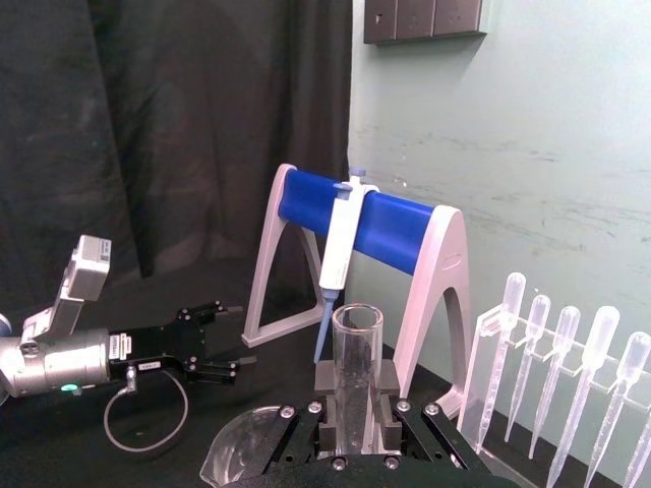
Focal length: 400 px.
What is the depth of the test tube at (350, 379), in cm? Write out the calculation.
True span ~ 1.5 cm
Opposite edges: (335, 379), (378, 379)
Span in the image = 378 - 335 = 43 px
Distance from the camera = focal length * true span / span in the image = 400 * 1.5 / 43 = 14.0 cm
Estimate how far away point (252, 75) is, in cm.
83.6
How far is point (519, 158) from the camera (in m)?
0.69
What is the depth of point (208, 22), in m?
0.76
